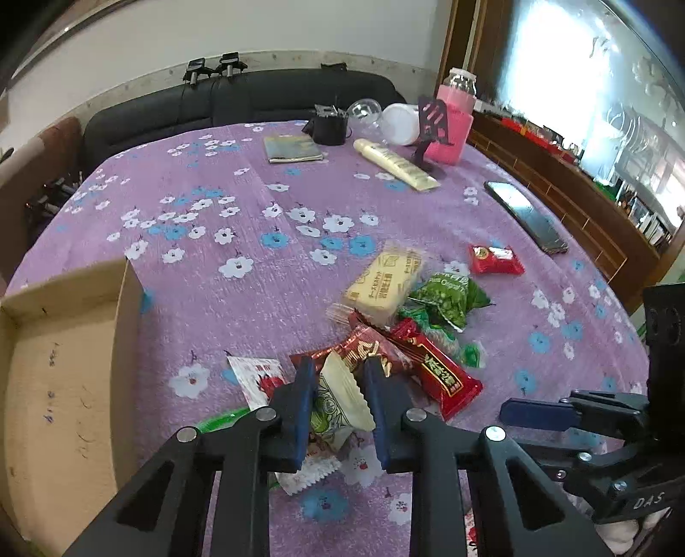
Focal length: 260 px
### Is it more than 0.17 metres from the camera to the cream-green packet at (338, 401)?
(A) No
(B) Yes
A

